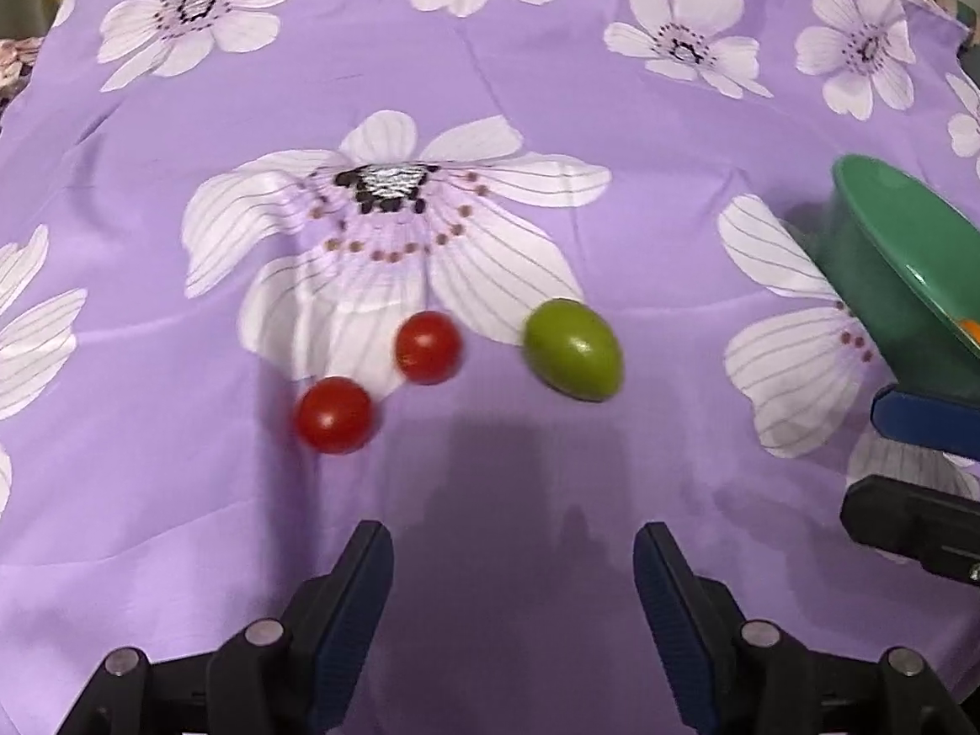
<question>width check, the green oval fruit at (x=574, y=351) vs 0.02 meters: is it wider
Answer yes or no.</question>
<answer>yes</answer>
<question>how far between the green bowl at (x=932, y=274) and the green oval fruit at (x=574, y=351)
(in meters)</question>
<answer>About 0.336 meters, straight-line.</answer>
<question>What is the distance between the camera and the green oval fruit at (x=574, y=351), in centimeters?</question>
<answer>19.5 centimeters or so.</answer>
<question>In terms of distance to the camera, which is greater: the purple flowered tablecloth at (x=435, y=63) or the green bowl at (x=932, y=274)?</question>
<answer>The purple flowered tablecloth, I'd say.</answer>
